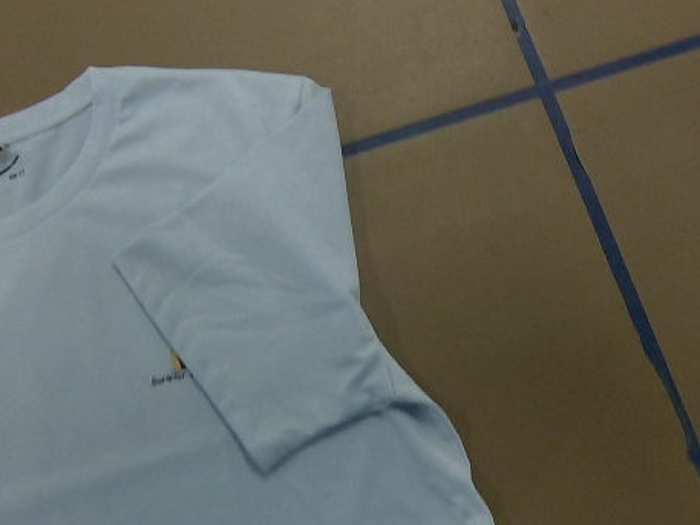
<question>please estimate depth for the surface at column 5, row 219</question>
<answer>~0.509m</answer>
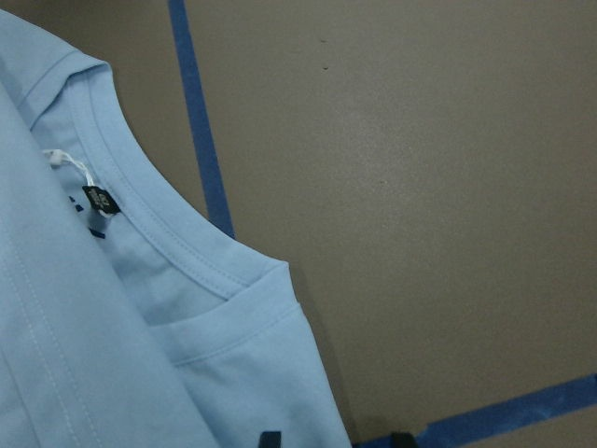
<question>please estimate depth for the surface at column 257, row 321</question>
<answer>~0.179m</answer>
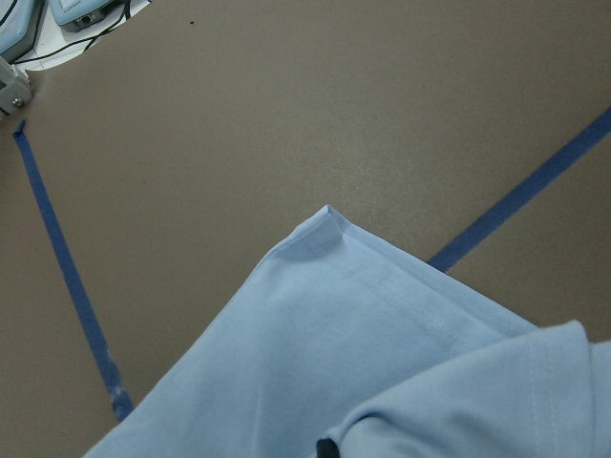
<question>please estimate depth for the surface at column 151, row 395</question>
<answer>~0.231m</answer>
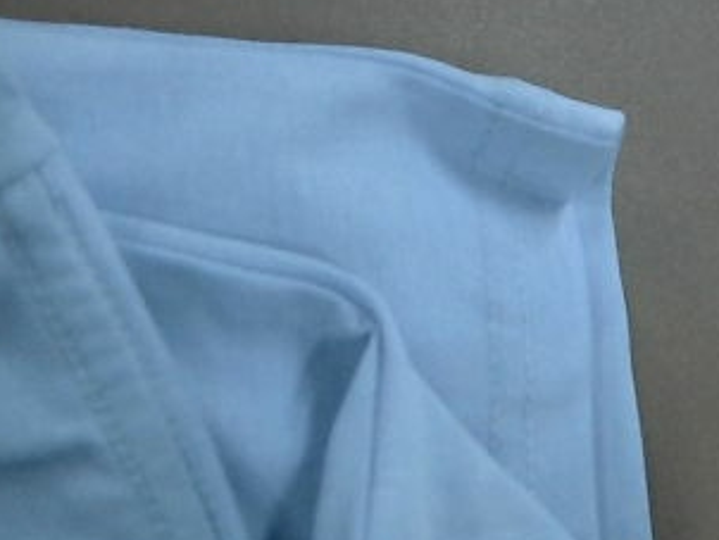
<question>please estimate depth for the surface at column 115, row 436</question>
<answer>~0.165m</answer>
